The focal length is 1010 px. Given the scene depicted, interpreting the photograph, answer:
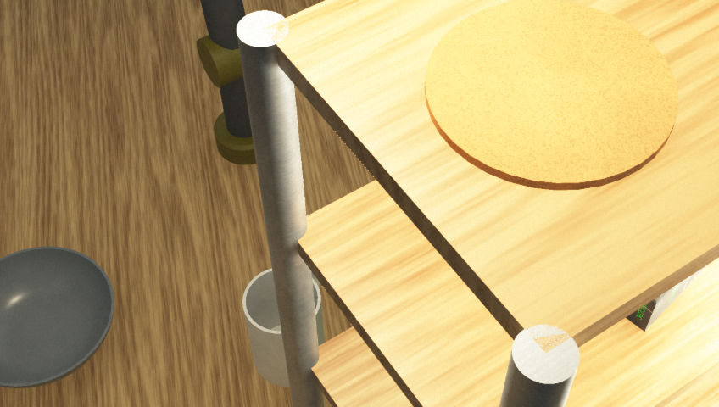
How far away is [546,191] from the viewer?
0.34 metres

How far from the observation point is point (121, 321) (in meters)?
1.07

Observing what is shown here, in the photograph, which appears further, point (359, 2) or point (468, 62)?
point (359, 2)

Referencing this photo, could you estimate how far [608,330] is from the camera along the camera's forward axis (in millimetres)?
453

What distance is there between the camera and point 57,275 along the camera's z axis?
42.89 inches

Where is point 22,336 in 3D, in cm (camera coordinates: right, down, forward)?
(-35.5, 14.0, 106.0)

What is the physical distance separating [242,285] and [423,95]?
762 millimetres

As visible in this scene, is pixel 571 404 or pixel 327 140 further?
pixel 327 140

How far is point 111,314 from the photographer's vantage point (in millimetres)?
1027

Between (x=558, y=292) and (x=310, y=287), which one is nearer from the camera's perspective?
(x=558, y=292)

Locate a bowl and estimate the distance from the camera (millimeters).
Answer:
(50, 315), 1076 millimeters

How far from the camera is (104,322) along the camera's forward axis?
3.436 ft

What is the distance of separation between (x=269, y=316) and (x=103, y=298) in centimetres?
18.0

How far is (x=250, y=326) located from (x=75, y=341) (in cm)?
22.1

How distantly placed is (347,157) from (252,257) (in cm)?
17.8

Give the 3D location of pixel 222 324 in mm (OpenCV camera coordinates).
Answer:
(-146, 128, 1071)

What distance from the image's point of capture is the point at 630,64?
366 millimetres

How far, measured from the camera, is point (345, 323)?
1069 mm

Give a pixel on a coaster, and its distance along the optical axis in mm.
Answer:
(551, 94), 358 mm
